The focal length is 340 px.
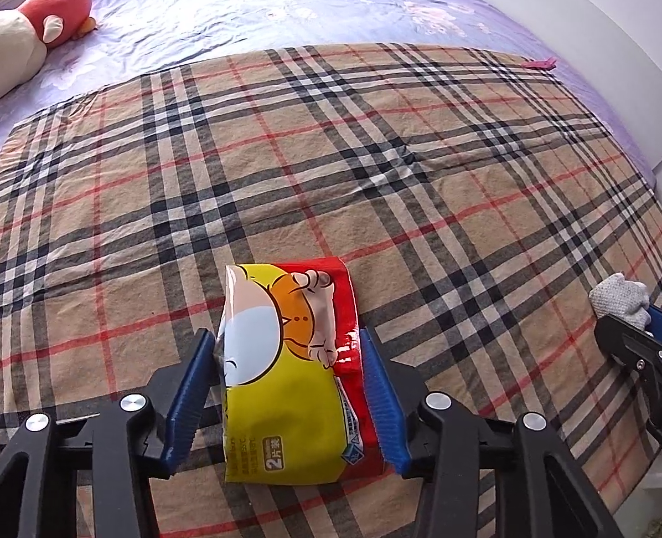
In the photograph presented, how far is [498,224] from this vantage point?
0.168 m

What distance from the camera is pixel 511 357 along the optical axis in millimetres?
135

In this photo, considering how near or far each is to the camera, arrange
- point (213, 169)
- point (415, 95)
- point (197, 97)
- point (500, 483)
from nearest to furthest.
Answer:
point (500, 483), point (213, 169), point (197, 97), point (415, 95)

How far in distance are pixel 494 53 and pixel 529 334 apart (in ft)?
1.037

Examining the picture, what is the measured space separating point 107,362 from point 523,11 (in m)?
1.407

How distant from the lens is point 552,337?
14.1cm

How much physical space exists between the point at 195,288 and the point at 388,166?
11.7 centimetres

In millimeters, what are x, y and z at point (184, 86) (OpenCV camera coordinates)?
(-100, -128, 198)

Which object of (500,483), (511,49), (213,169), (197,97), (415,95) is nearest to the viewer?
(500,483)

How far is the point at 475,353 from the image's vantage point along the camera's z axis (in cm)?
13.4

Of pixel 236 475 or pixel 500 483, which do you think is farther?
pixel 236 475

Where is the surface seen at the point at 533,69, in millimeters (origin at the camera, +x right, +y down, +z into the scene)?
(247, -223, 295)

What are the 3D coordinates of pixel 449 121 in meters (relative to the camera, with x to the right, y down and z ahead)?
(0.084, -0.098, 0.208)

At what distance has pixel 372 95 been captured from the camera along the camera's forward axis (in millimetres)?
209

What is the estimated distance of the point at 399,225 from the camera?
0.524 feet

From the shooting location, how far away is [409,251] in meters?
0.153

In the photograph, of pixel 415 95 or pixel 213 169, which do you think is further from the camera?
pixel 415 95

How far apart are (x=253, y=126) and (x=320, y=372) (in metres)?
0.143

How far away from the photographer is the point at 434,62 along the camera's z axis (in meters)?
0.251

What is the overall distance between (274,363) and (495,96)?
26.9cm

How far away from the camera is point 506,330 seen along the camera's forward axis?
14.0 centimetres

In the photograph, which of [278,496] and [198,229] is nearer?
[278,496]

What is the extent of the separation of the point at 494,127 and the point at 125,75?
2.351 feet
